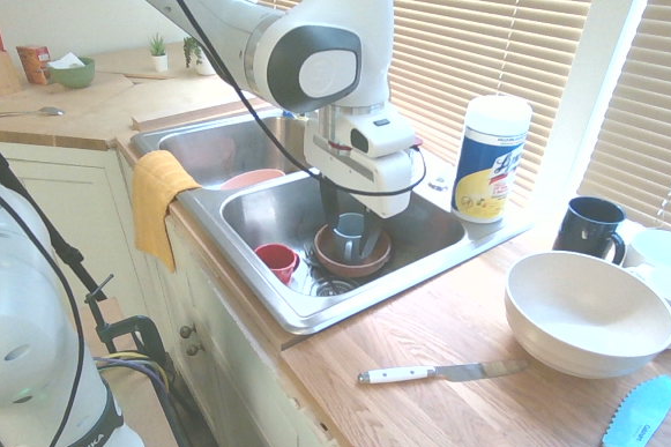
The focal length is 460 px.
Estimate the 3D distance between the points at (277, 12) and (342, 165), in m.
0.20
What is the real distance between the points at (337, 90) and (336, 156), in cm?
14.5
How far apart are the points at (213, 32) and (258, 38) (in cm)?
7.4
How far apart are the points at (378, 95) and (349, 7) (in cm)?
10.1
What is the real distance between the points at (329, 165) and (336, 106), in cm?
11.4
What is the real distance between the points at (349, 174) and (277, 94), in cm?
17.4
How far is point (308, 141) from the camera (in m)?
0.66
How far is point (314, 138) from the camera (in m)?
0.65
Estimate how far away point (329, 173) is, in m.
0.64
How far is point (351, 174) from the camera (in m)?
0.59
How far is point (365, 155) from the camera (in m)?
0.54
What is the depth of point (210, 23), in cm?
49.0
